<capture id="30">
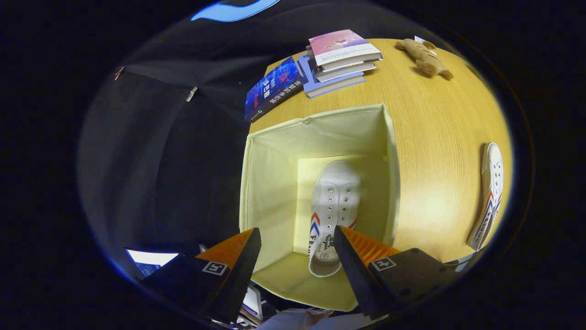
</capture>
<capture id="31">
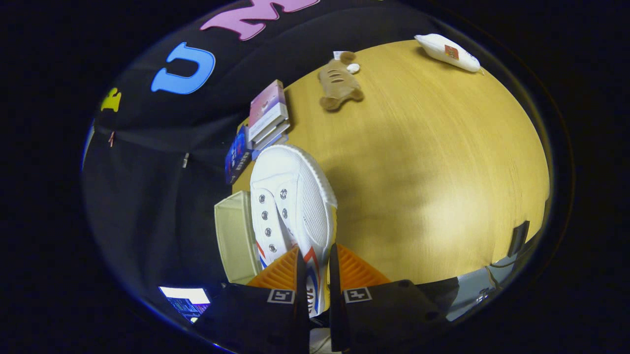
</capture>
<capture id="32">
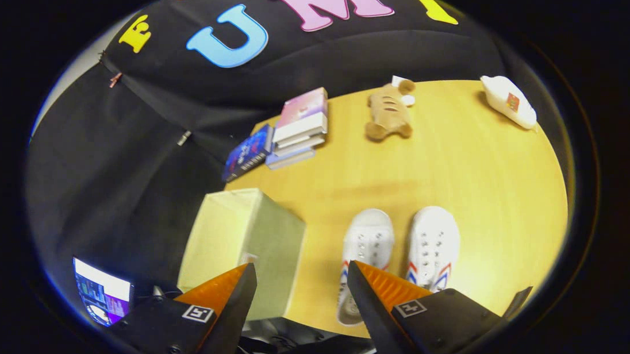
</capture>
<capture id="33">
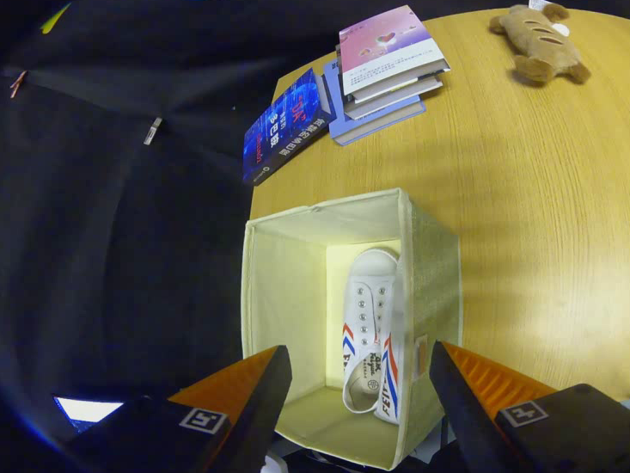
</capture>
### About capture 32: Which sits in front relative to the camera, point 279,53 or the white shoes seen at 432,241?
Measured from the camera, the closer of point 279,53 and the white shoes seen at 432,241 is the white shoes seen at 432,241.

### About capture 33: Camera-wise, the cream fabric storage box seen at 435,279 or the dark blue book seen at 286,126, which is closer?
Of the cream fabric storage box seen at 435,279 and the dark blue book seen at 286,126, the one in front from the camera's view is the cream fabric storage box.

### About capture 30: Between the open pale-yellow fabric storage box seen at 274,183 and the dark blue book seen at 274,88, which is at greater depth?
Ranking the open pale-yellow fabric storage box seen at 274,183 and the dark blue book seen at 274,88 by depth, the farther comes out as the dark blue book.

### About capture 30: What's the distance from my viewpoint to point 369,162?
The z-distance from the camera to point 369,162 is 265 millimetres.

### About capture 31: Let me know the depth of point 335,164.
The estimated depth of point 335,164 from the camera is 386 millimetres.

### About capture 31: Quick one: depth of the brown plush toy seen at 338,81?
The z-distance from the camera to the brown plush toy seen at 338,81 is 335 millimetres.

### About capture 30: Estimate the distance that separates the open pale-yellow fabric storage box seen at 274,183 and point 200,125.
The straight-line distance between the open pale-yellow fabric storage box seen at 274,183 and point 200,125 is 751 millimetres.

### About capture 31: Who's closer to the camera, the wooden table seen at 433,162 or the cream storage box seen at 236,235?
Weighing the wooden table seen at 433,162 against the cream storage box seen at 236,235 for camera distance, the nearer is the wooden table.

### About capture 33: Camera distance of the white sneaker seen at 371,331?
Measured from the camera, the white sneaker seen at 371,331 is 301 millimetres away.

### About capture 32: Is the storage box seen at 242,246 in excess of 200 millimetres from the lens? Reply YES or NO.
YES

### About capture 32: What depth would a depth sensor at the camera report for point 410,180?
Relative to the camera, point 410,180 sits at a depth of 361 millimetres.

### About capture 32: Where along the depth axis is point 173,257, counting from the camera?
The depth of point 173,257 is 736 millimetres.

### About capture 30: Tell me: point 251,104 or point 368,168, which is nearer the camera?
Between point 368,168 and point 251,104, the nearer to the camera turns out to be point 368,168.

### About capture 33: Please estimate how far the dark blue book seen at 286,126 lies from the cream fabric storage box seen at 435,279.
The vector from the dark blue book seen at 286,126 to the cream fabric storage box seen at 435,279 has a length of 438 millimetres.

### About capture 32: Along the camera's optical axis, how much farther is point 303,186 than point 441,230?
The distance from the camera to point 303,186 minus the distance to point 441,230 comes out to 276 millimetres.

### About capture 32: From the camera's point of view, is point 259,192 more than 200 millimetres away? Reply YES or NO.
YES

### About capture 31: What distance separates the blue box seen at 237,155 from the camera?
The camera is separated from the blue box seen at 237,155 by 581 millimetres.

